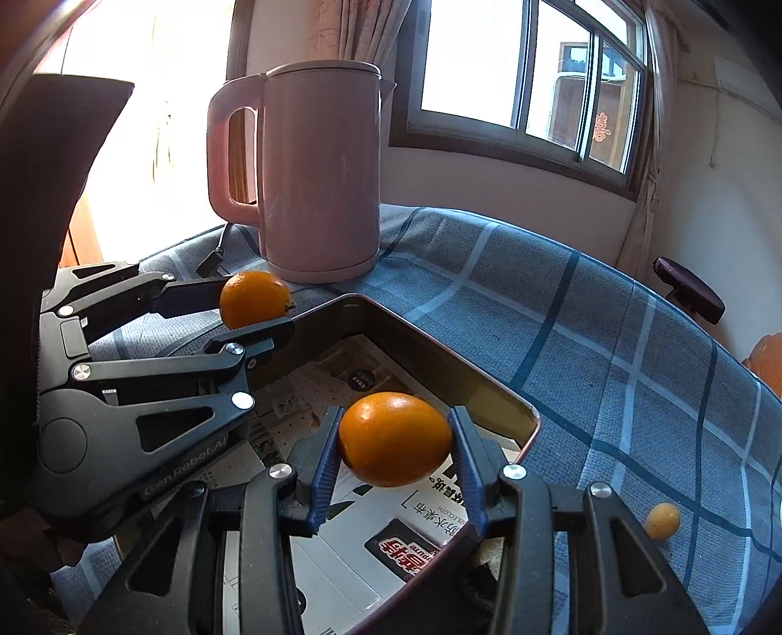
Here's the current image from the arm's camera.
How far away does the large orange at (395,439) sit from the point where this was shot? 0.090 metres
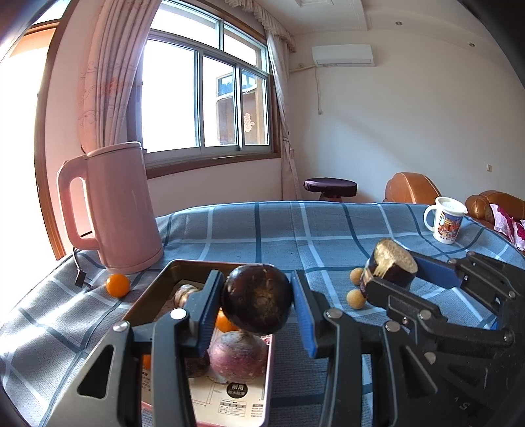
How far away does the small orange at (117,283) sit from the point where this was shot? 0.237 metres
